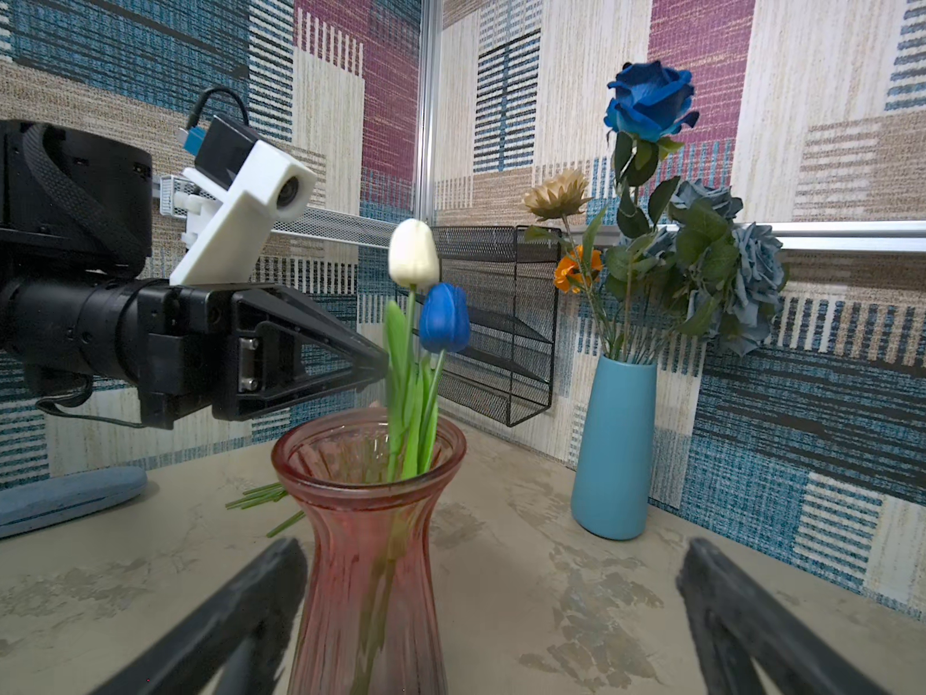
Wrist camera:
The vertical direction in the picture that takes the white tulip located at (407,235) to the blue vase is down.
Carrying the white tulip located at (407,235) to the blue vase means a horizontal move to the right in the frame.
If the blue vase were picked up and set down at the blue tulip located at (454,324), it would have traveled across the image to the left.
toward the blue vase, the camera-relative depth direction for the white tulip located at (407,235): farther
